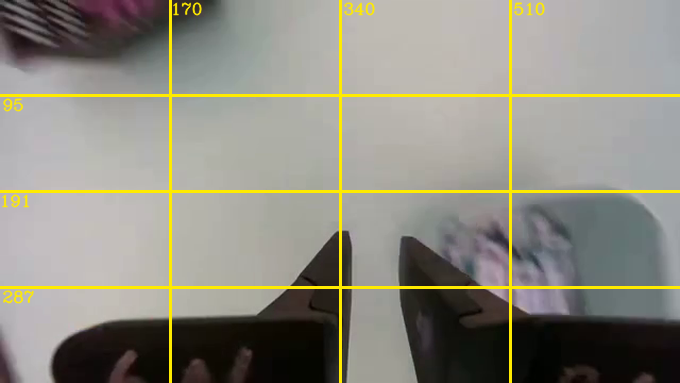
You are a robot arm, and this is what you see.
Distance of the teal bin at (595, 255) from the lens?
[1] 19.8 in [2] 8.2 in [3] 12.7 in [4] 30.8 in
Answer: [2]
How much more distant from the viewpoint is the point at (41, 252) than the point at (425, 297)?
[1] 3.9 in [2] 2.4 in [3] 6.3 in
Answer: [3]
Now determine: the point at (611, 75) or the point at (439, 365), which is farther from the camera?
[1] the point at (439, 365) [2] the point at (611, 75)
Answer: [2]
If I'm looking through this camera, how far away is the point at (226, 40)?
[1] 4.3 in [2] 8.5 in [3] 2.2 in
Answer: [2]
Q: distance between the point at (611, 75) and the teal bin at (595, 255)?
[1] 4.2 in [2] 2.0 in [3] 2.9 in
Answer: [1]
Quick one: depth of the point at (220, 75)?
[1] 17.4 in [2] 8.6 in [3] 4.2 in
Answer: [2]
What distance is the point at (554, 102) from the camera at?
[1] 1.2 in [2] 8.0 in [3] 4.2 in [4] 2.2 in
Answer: [2]
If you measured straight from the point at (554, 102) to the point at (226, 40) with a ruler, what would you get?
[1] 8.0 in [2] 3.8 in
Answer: [1]
